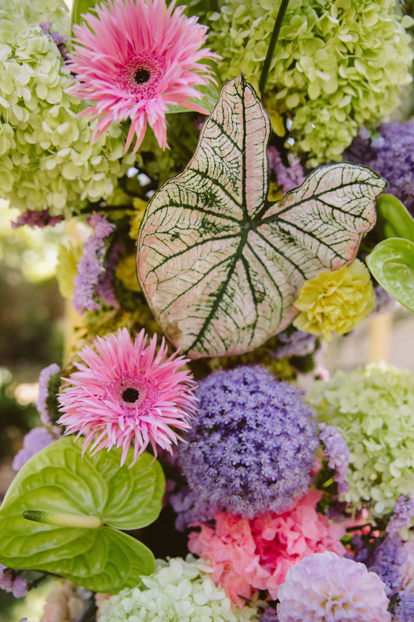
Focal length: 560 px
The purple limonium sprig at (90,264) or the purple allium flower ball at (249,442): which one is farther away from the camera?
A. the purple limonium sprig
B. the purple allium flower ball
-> A
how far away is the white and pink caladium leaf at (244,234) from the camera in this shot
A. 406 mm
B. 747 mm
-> A
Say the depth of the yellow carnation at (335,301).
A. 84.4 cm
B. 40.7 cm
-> B
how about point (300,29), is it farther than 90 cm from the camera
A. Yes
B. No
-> B
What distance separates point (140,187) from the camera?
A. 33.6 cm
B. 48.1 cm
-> B
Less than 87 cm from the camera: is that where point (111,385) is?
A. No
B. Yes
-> B
